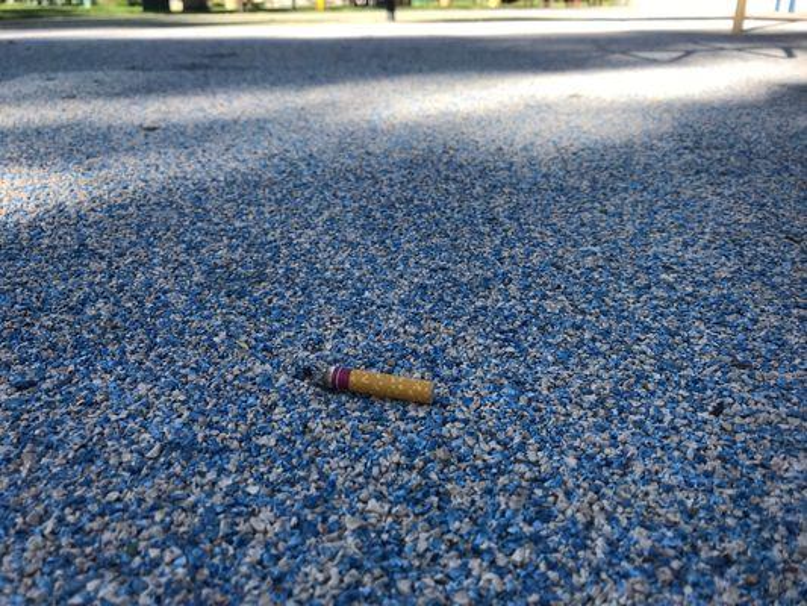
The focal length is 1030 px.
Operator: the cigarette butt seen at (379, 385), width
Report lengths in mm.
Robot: 6
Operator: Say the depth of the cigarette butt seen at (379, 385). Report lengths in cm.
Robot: 28.0
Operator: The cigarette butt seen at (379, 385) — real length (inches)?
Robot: 1.2
